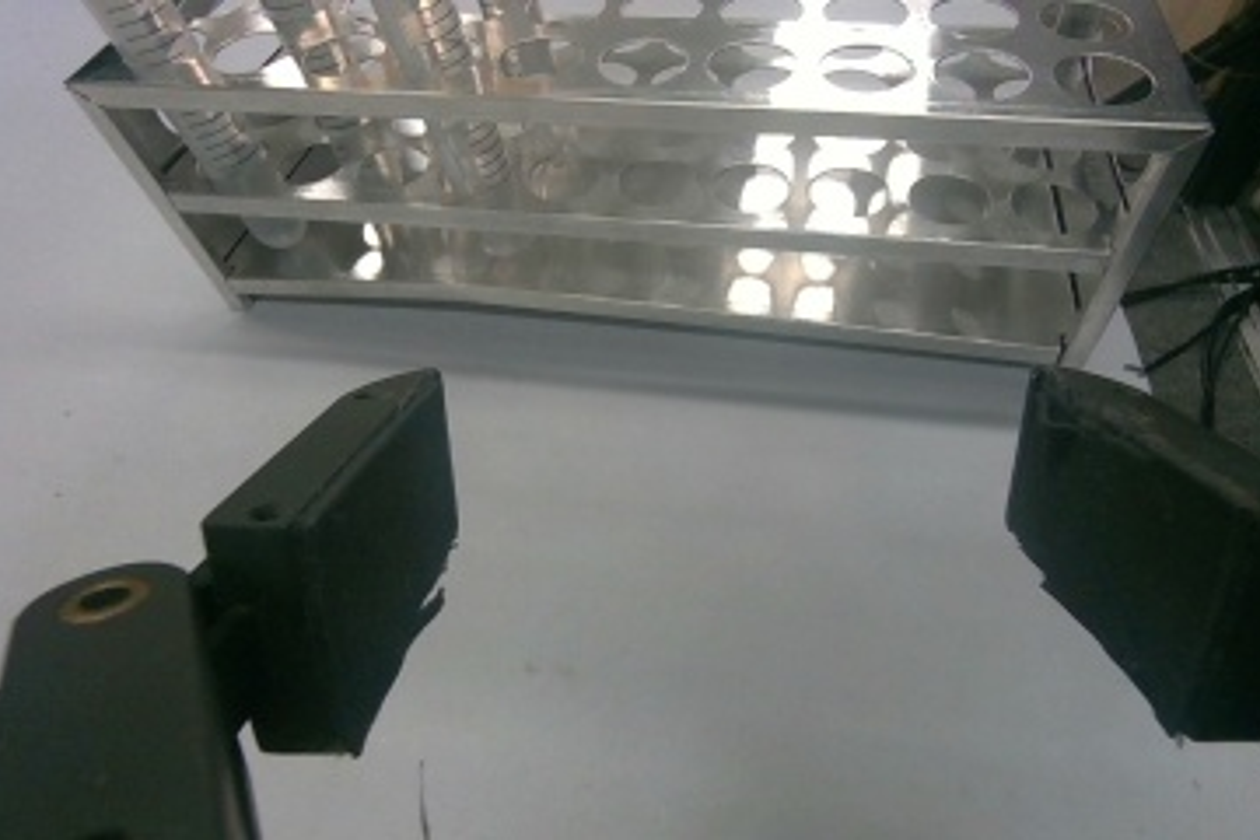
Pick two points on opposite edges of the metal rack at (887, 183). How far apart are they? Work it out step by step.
True size: about 23.9 cm
Opposite edges: (141, 182), (1181, 182)
Size in pixels = 1181 - 141 = 1040 px
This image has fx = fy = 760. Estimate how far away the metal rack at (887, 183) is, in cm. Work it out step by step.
Depth = focal length * true size / size in pixels = 760 * 23.9 / 1040 = 17.5 cm
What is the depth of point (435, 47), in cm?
17.2
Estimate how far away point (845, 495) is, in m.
0.179
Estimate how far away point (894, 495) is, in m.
0.178
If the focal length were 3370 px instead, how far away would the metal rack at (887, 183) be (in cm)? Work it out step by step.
Depth = focal length * true size / size in pixels = 3370 * 23.9 / 1040 = 77.4 cm
